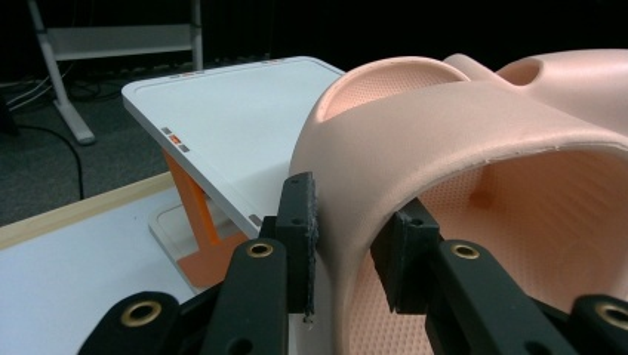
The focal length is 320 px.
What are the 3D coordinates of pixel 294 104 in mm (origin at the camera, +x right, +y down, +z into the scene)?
(-19, -71, 311)

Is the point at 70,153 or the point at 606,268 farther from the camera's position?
the point at 70,153

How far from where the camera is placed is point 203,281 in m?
0.286

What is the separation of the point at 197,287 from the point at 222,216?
0.341ft

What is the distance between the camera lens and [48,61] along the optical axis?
1.469 m

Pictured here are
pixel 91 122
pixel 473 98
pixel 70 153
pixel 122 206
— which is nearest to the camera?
pixel 473 98

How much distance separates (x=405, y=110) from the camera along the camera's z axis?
0.317 feet

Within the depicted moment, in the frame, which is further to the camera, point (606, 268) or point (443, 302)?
point (606, 268)

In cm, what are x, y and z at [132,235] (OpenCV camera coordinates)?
(-20.6, 6.6, 36.3)

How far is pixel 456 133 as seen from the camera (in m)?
0.081

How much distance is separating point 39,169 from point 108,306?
1.384 metres

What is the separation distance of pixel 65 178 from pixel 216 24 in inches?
59.30

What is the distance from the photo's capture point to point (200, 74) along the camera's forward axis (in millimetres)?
319

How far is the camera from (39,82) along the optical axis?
1.729 meters

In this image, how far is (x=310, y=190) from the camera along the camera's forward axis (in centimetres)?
9.3

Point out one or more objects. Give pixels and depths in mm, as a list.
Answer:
- white rack [224,120]: 264 mm
- strap wall [371,184]: 82 mm

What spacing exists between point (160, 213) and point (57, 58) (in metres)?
1.681

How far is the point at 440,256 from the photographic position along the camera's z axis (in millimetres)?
69
